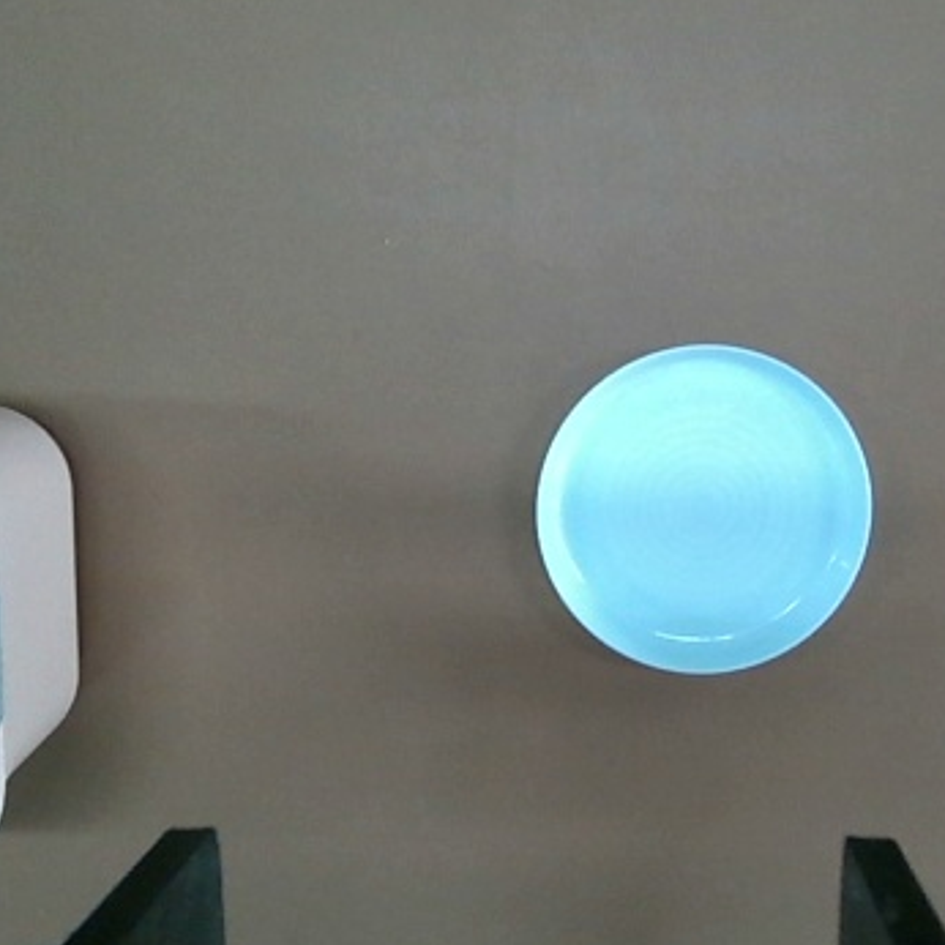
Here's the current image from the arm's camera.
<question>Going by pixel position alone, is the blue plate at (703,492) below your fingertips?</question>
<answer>No.</answer>
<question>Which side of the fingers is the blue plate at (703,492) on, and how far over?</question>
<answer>Roughly 6.7 centimetres right for the blue plate.</answer>
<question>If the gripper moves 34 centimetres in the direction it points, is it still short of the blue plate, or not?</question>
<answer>yes</answer>
